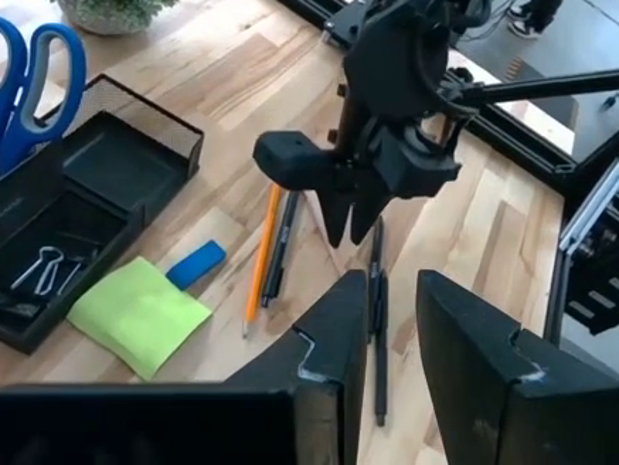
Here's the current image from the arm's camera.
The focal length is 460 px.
If you stood in front of the camera looking at it, would the small blue block at [206, 258] be on your left?
No.
If the photo were rotated 90 degrees clockwise, which would be further left: the orange pen at [250, 318] or the black pen at [285, 233]?
The orange pen.
Would shifting the gripper to the right, as the camera sees it, shrink its sideways misalignment with the orange pen at [250, 318]?
No.
